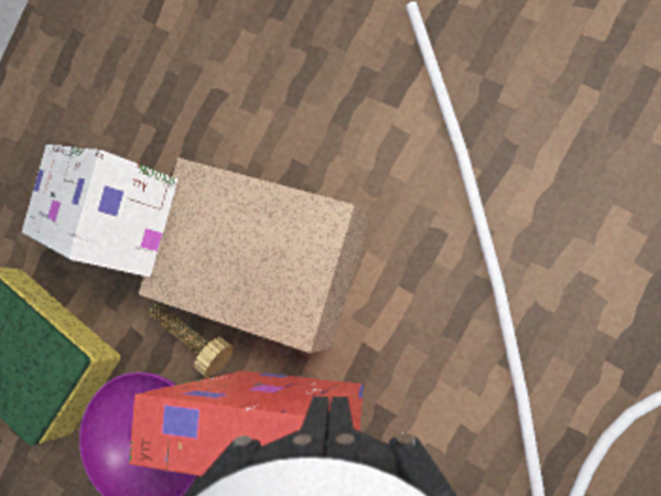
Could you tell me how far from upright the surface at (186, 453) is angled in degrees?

90

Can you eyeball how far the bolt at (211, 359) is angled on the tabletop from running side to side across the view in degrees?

36

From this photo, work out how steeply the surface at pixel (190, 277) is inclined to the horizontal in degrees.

0

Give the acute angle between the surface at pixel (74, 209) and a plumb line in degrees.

60

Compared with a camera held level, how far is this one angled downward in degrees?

73

